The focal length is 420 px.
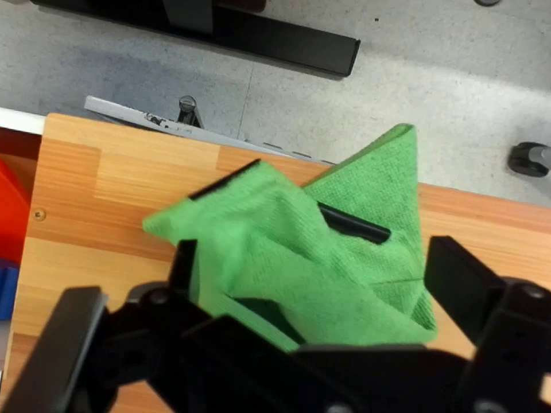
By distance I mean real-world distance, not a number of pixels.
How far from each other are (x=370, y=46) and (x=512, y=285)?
807mm

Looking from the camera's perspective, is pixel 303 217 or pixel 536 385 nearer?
pixel 536 385

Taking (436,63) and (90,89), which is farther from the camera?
(436,63)

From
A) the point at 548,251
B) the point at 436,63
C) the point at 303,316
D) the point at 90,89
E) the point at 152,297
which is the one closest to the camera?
the point at 152,297

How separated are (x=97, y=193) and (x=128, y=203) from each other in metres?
0.020

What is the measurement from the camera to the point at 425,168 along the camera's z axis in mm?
886

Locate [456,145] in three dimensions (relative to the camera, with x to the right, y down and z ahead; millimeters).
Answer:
(364, -123, 887)

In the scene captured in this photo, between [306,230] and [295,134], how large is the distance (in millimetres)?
633

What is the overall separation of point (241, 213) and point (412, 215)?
102mm

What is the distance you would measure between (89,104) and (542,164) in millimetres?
829

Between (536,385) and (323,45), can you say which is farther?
(323,45)

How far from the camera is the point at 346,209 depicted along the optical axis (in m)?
0.252

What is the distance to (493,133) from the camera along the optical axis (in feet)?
2.929

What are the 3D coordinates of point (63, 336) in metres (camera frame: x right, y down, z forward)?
(-0.049, 0.030, 0.094)

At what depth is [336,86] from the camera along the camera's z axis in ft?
2.794

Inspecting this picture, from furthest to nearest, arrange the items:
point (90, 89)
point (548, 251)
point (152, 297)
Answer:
point (90, 89)
point (548, 251)
point (152, 297)

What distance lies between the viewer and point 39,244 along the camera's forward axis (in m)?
0.249

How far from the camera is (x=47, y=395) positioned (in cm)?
7.9

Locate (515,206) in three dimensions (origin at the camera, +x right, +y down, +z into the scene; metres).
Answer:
(0.150, 0.000, 0.278)

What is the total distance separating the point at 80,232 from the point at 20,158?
0.098m

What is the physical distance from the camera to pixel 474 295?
0.456 feet

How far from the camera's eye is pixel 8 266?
1.019 ft

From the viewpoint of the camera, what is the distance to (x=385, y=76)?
2.823 feet
